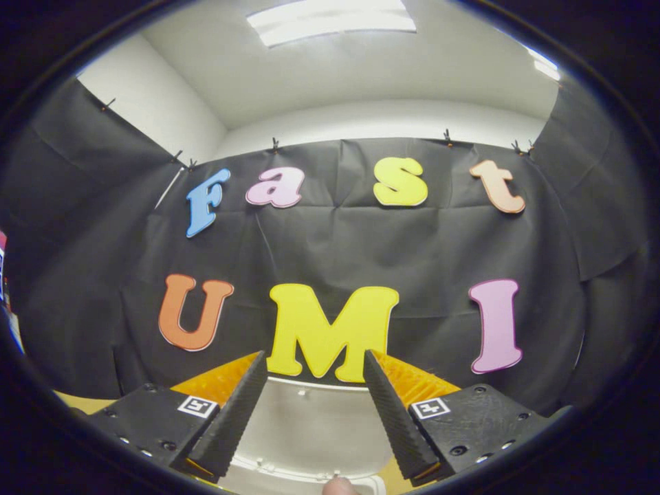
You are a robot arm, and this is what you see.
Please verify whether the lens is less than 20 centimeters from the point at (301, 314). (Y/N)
N
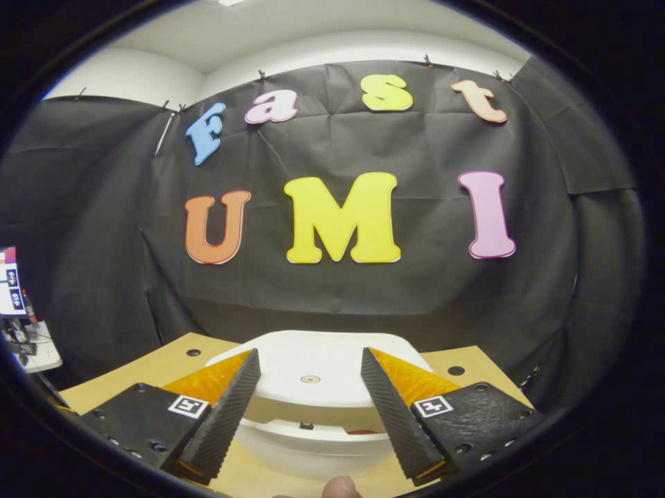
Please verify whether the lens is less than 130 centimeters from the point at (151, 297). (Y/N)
Y
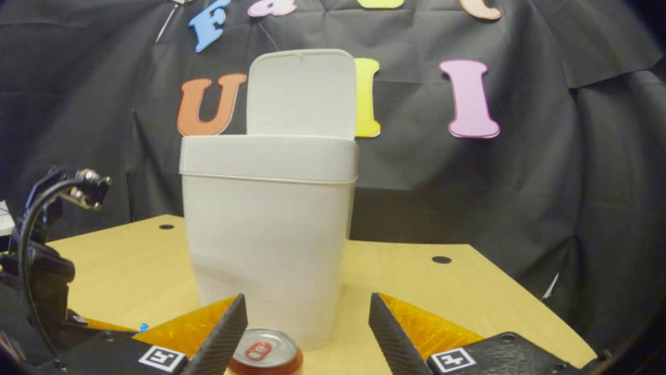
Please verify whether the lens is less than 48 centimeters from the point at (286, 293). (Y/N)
Y
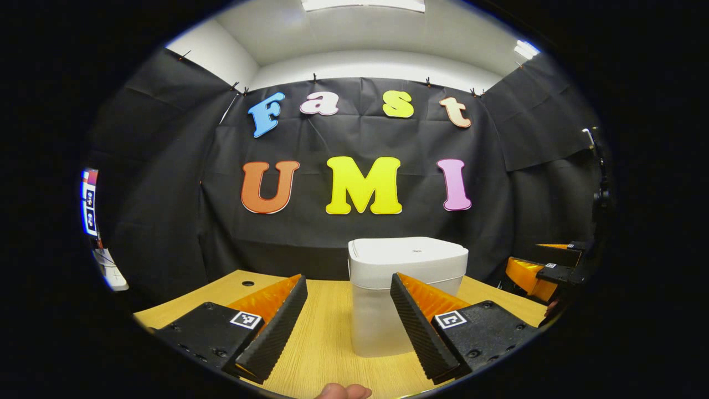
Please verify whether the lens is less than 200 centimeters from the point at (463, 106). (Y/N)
Y
